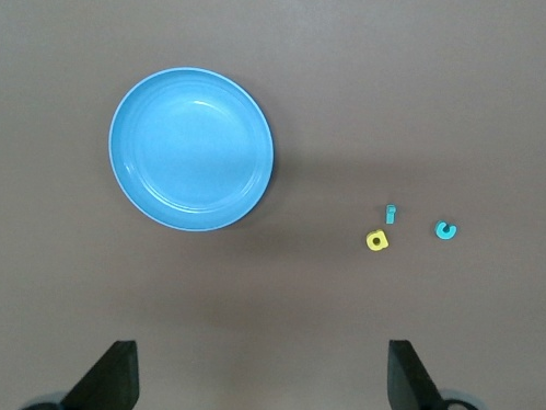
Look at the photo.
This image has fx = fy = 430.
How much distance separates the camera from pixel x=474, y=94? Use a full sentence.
Along the camera's viewing axis, pixel x=474, y=94 is 49.0 cm out.
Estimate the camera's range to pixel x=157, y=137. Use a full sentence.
The depth of pixel x=157, y=137 is 52.8 cm.
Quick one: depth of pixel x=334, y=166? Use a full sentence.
From the viewpoint of this photo, pixel x=334, y=166 is 52.9 cm away.
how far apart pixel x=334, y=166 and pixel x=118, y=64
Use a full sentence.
The distance separating pixel x=334, y=166 and pixel x=118, y=64 is roughly 28.9 cm.
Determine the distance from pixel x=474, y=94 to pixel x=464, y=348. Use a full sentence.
The straight-line distance between pixel x=474, y=94 and pixel x=464, y=348 is 35.0 cm.
